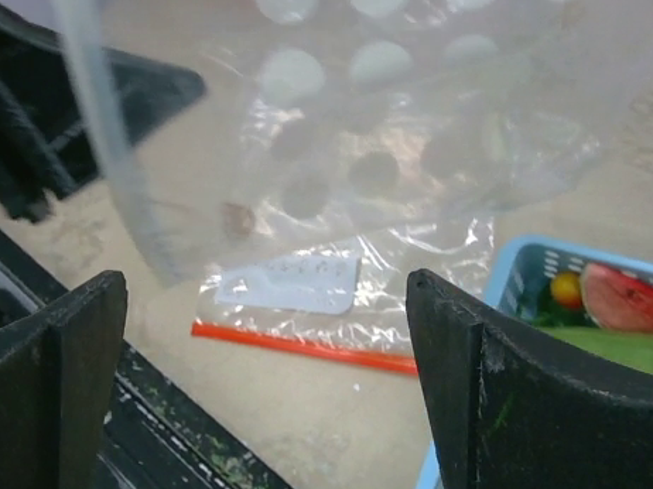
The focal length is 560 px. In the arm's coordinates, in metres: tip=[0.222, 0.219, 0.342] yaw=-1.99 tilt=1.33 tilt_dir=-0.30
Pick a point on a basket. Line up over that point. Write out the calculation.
Basket: at (529, 260)
Going straight down, the gripper lands at: (456, 399)
Error right in the picture ≈ 0.068 m
Error up in the picture ≈ 0.082 m
Picture right, in the arm's axes = (cos(yaw), sin(yaw)) = (cos(-1.99), sin(-1.99)) = (-0.407, -0.913)
Picture up, in the arm's axes = (-sin(yaw), cos(yaw)) = (0.913, -0.407)
Move = error right × picture right + error up × picture up = 0.068 × (-0.407, -0.913) + 0.082 × (0.913, -0.407) = (0.047, -0.095) m
Goal = tip + move = (0.222, 0.219) + (0.047, -0.095) = (0.269, 0.124) m
Distance to move = √(0.047² + (-0.095)²) = 0.106 m
Lined up before moving (within 0.02 m)? 0.106 ≥ 0.02, so no
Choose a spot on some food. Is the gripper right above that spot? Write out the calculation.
Food: at (622, 303)
Going straight down, the gripper lands at: (456, 399)
Error right in the picture ≈ 0.115 m
Error up in the picture ≈ 0.046 m
Picture right, in the arm's axes = (cos(yaw), sin(yaw)) = (cos(-1.99), sin(-1.99)) = (-0.407, -0.913)
Picture up, in the arm's axes = (-sin(yaw), cos(yaw)) = (0.913, -0.407)
Move = error right × picture right + error up × picture up = 0.115 × (-0.407, -0.913) + 0.046 × (0.913, -0.407) = (-0.005, -0.124) m
Goal = tip + move = (0.222, 0.219) + (-0.005, -0.124) = (0.217, 0.095) m
Distance to move = √((-0.005)² + (-0.124)²) = 0.124 m
Lined up (within 0.02 m)? 0.124 ≥ 0.02, so no
